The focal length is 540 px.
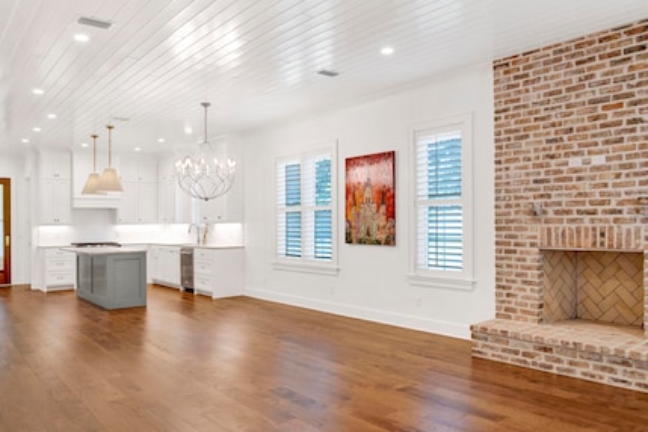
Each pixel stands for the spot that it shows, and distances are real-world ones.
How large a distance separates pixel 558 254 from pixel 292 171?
14.6 ft

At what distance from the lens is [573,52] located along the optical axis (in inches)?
186

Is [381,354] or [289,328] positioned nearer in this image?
[381,354]

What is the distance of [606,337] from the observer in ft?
14.4

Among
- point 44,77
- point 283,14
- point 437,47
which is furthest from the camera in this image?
point 44,77

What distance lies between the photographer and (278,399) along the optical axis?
3969 millimetres

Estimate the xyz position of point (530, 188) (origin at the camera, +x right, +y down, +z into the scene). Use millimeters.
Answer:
(1974, -266, 5071)

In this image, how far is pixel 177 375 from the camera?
15.2ft

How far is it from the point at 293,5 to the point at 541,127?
8.44ft

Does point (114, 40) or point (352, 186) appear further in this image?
point (352, 186)

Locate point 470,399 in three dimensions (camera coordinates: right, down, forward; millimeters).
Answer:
(1063, 1330, 3863)

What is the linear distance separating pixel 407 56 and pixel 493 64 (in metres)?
0.93

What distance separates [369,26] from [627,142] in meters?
2.34

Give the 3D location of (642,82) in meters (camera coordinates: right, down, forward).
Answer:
(2.58, -1.08, 4.27)

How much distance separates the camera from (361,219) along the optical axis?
7035mm

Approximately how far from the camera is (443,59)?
535 cm

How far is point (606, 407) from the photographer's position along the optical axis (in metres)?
3.64

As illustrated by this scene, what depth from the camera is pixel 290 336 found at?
20.1 feet

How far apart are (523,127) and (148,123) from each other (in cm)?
577

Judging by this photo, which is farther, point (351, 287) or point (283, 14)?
point (351, 287)

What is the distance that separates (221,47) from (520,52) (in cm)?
281

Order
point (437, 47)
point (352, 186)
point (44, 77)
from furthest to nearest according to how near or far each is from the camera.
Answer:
point (352, 186), point (44, 77), point (437, 47)

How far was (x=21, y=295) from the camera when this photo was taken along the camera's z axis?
403 inches
